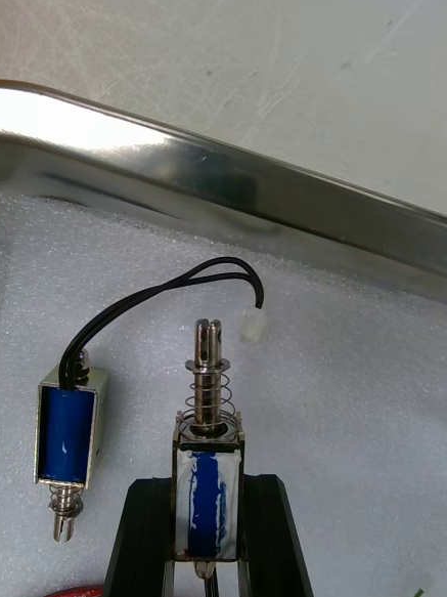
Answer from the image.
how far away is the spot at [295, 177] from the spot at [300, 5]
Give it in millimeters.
approx 57 mm
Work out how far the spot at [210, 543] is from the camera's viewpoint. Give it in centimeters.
9.0 cm.
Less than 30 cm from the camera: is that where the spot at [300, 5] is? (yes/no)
yes
